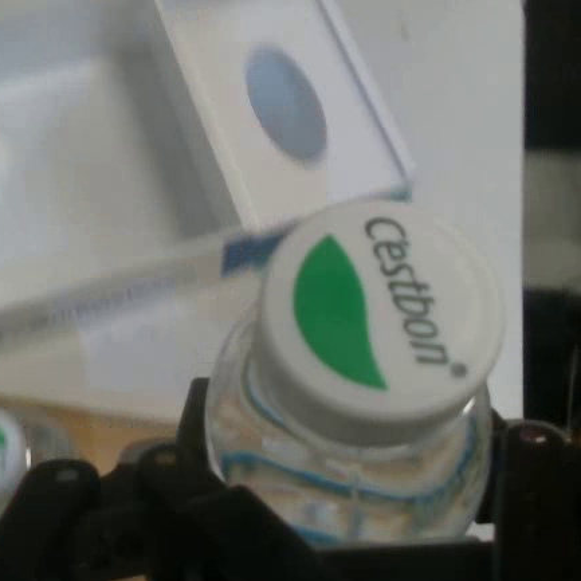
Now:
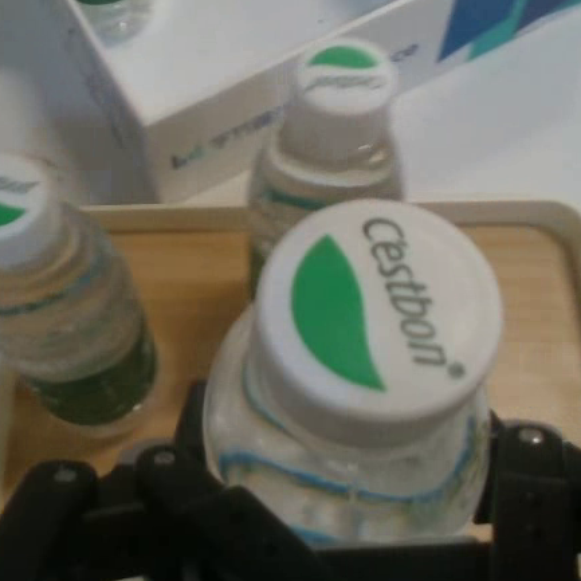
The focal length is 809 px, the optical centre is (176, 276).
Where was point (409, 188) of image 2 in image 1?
[170, 394]
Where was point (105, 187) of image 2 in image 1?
out of view
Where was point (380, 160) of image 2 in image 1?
hidden
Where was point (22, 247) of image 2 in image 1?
out of view
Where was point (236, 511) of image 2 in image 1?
on the gripper
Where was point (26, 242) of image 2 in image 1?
out of view
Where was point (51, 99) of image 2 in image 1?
out of view
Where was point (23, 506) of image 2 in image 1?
on the gripper
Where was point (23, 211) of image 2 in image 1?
out of view
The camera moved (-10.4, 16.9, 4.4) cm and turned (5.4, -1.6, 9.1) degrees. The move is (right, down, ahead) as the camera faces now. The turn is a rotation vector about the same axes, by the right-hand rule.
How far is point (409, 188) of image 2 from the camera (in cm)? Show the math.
Same point in image 1: (170, 394)
Lens distortion: small
With the camera's turn undone = (170, 394) rotated by (-5.4, 1.6, -9.1) degrees = (218, 471)
Disparity in y = 471 - 188 = 283 px
Pixels from centre = 471 - 276 = 195 px
Depth = (focal length × move down - pixels from centre × move ahead) / disparity = (809 × 16.9 - 195 × 4.4) / 283 = (13672.1 - 858) / 283 = 12814.1 / 283 = 45.3 cm
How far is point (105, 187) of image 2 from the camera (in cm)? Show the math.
Same point in image 1: out of view, so can't triangulate
Estimated depth ≈ 46.9 cm
